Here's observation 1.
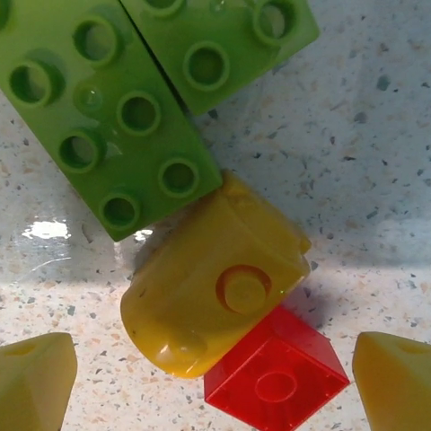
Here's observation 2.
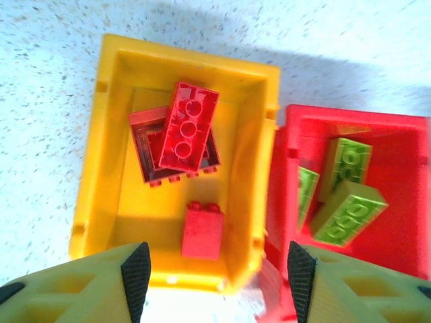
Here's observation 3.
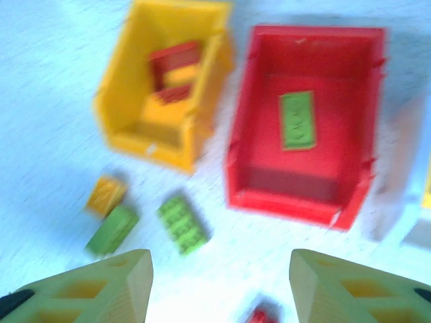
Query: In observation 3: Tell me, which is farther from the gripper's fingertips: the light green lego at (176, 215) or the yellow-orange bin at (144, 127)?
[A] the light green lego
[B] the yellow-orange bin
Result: [B] the yellow-orange bin
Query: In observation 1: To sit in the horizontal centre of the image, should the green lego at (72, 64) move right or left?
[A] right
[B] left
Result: [A] right
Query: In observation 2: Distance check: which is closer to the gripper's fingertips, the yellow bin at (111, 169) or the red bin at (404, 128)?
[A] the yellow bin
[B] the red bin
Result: [A] the yellow bin
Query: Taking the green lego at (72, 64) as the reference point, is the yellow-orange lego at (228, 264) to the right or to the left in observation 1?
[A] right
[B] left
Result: [A] right
